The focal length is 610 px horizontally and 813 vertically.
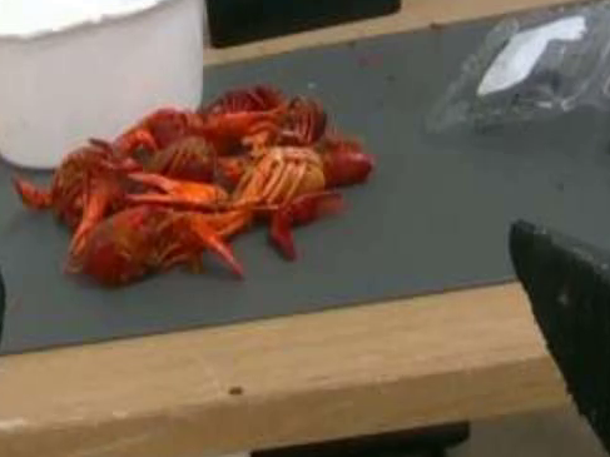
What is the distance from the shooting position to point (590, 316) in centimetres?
10.5

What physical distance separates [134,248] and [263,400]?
4.13 inches

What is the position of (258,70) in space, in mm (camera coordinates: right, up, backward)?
(-48, 119, -612)

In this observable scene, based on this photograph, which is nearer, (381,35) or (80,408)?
(80,408)

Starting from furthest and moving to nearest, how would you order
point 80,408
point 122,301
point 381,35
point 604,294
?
point 381,35 > point 122,301 > point 80,408 > point 604,294

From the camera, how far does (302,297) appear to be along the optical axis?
0.31 metres

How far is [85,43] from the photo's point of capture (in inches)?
16.22

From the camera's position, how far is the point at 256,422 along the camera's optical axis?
0.26 meters

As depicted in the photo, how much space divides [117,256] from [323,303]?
0.366ft

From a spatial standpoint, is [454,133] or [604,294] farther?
[454,133]

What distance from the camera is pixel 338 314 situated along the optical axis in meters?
0.30

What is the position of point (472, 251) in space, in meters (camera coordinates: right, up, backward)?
(0.084, -0.008, -0.330)

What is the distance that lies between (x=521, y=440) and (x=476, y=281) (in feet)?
3.67

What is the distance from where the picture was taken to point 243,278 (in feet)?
1.06

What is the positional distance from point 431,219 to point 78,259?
199 mm

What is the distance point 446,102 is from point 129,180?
256 mm

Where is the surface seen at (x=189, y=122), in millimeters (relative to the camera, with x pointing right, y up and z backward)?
(-85, 59, -440)

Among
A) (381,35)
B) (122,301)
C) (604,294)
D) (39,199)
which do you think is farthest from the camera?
(381,35)

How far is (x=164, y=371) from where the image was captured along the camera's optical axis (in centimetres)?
27.5

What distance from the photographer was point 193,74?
1.652 feet

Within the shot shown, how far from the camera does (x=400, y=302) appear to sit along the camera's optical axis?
0.991 feet

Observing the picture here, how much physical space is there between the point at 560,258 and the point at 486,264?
8.36 inches

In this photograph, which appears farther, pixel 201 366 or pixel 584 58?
pixel 584 58
